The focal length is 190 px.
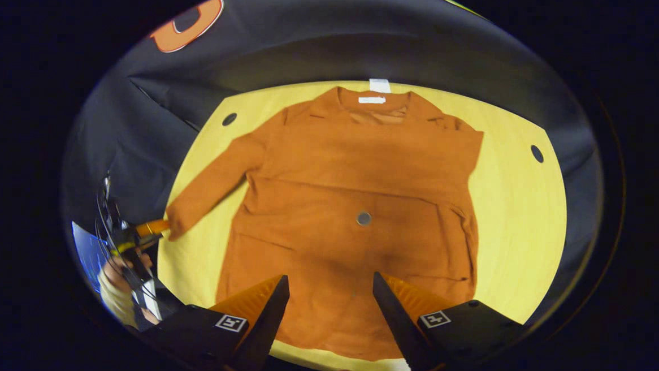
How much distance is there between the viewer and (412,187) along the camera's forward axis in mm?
248

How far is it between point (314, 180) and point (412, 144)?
180 millimetres

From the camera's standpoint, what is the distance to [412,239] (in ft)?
0.764

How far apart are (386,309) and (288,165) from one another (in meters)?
0.290

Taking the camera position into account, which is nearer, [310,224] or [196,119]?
[310,224]

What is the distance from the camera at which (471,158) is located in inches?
9.36

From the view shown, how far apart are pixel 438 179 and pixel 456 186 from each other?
0.115 ft

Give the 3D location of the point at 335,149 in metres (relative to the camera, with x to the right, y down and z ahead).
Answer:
(0.011, -0.071, 0.309)

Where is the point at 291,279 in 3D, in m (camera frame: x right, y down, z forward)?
(-0.060, 0.164, 0.242)

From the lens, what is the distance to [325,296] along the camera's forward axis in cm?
22.0

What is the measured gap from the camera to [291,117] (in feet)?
1.238

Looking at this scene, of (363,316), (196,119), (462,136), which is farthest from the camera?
(196,119)

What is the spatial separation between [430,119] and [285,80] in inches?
16.00

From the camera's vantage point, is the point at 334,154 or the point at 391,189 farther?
the point at 334,154

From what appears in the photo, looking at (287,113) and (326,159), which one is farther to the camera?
(287,113)

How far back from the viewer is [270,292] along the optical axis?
0.102m

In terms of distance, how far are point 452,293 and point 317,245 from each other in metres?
0.233

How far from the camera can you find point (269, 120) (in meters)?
0.392

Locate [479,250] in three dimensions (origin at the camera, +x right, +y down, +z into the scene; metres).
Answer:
(0.244, 0.114, 0.201)

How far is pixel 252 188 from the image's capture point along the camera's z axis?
32.2 centimetres

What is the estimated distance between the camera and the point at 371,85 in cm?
38.8

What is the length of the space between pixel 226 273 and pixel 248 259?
0.072 metres

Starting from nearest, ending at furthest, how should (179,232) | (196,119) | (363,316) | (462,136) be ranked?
1. (363,316)
2. (462,136)
3. (179,232)
4. (196,119)
